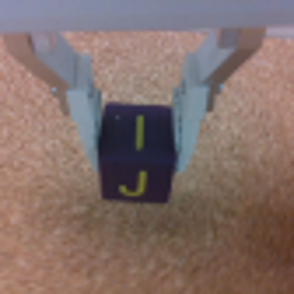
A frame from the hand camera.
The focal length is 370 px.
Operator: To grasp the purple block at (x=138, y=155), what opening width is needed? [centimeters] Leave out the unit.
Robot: 3.5
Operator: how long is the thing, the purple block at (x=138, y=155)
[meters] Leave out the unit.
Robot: 0.053
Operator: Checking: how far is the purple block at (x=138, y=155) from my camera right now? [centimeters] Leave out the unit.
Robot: 17.5
